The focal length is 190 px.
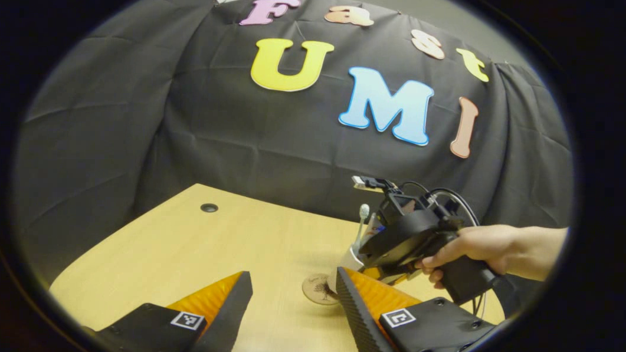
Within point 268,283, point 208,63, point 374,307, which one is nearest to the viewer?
point 374,307

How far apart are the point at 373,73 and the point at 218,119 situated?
30.70 inches

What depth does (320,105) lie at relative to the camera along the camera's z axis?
2.586 feet

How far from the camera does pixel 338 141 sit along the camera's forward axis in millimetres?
820

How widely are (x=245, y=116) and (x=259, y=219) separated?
52.2 cm

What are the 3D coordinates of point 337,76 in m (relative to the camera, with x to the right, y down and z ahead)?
(0.123, -0.522, 0.761)

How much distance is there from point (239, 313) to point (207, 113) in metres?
0.93

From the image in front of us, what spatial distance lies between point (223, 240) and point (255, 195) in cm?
40.7

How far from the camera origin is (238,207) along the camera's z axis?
677 mm

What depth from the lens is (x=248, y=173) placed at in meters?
0.83

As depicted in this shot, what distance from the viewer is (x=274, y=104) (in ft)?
2.55

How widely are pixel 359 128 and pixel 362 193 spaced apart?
0.33 meters

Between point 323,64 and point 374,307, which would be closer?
point 374,307

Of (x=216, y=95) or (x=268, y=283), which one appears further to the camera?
(x=216, y=95)

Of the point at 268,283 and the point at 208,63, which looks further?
the point at 208,63

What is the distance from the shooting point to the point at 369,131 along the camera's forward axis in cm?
81.3

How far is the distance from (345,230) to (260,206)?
1.192ft

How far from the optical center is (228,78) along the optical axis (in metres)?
0.73

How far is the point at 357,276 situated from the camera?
0.403 ft

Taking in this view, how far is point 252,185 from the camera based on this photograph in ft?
2.77

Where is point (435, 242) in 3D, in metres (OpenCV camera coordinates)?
(0.169, 0.097, 0.202)

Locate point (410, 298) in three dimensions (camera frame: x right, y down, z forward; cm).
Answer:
(6.3, 8.3, 8.1)

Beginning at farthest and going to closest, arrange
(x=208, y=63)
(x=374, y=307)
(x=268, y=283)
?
1. (x=208, y=63)
2. (x=268, y=283)
3. (x=374, y=307)
